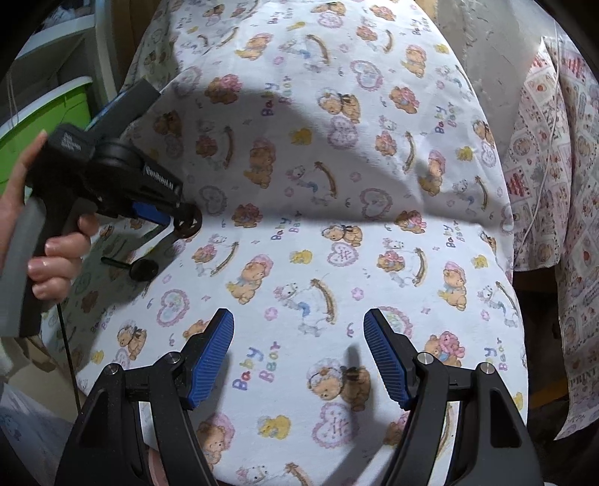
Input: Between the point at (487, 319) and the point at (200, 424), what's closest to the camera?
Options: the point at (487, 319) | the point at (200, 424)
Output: the point at (200, 424)
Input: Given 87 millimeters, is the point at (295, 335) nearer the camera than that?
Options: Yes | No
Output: No
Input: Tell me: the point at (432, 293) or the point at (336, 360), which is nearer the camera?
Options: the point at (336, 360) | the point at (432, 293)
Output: the point at (336, 360)
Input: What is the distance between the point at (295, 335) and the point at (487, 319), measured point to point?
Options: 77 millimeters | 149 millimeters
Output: 149 millimeters
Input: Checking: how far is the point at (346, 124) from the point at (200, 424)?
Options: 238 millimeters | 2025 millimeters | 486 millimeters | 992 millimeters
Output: 238 millimeters
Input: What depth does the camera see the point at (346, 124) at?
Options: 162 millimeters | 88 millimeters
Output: 162 millimeters
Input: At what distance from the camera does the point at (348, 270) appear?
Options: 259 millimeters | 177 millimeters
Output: 177 millimeters
